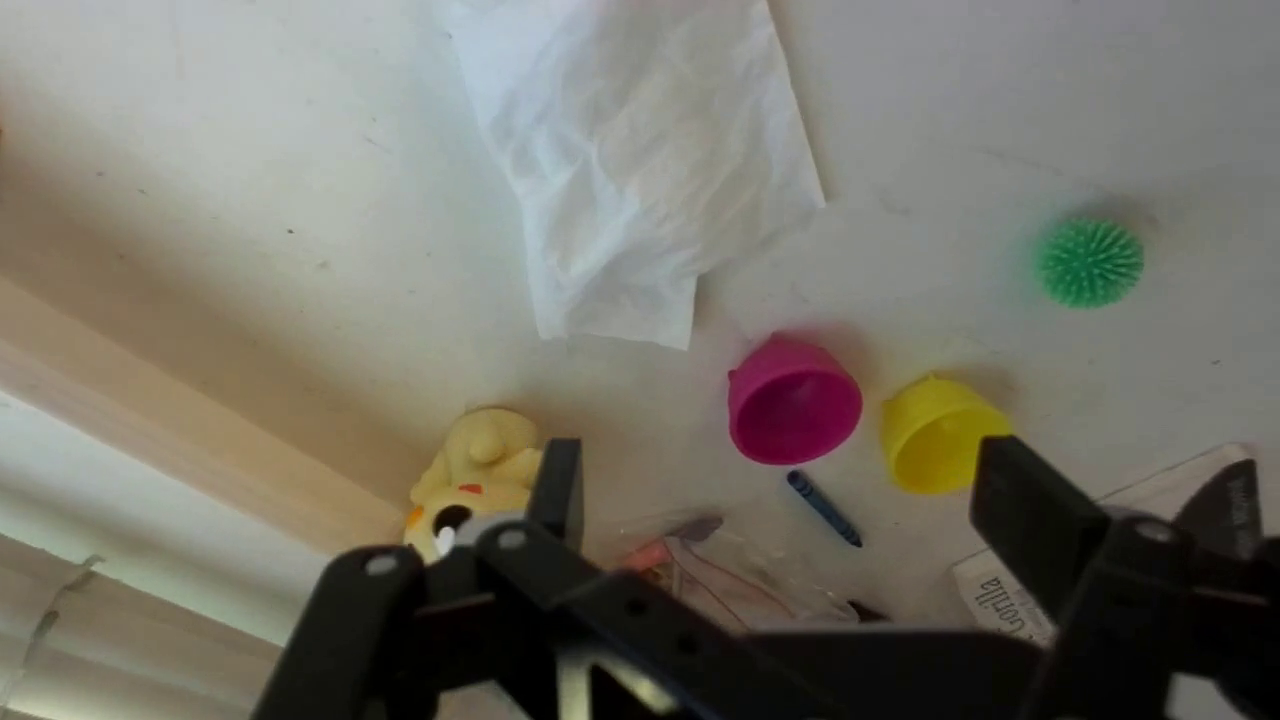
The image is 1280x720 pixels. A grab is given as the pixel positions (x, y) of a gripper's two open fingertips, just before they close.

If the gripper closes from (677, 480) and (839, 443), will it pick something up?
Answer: No

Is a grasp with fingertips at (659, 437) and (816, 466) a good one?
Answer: No

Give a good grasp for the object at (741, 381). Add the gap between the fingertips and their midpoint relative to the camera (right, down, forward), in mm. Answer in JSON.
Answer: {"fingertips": [[703, 419], [866, 354]], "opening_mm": 81, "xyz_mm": [64, 11, 341]}

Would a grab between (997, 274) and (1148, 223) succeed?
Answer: Yes

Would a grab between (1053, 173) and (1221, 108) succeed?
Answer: No

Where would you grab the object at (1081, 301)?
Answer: [[1016, 300], [1133, 197]]

